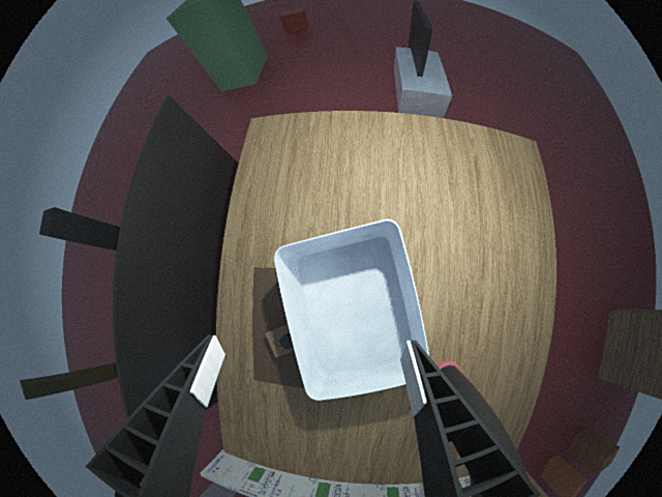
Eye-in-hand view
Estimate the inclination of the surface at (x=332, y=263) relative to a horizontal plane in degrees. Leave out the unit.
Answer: 0
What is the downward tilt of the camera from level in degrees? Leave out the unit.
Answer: 79
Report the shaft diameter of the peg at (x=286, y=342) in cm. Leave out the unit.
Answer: 3.7
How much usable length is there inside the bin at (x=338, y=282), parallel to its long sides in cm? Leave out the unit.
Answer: 33.1
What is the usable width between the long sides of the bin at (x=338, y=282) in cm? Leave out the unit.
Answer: 25.7
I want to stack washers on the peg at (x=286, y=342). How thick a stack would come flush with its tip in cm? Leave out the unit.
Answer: 2.4
